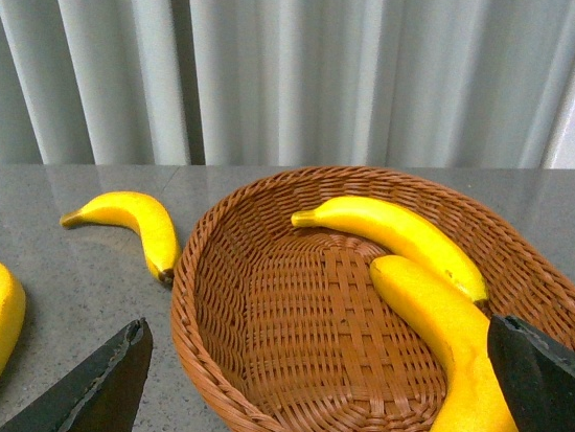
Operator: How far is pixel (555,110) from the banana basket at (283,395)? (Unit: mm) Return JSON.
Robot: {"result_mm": 595}
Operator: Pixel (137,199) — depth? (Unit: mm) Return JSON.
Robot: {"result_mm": 445}
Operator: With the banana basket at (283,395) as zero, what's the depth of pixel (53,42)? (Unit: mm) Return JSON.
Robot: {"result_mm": 333}
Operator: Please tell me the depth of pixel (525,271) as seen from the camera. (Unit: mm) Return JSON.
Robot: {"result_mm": 302}
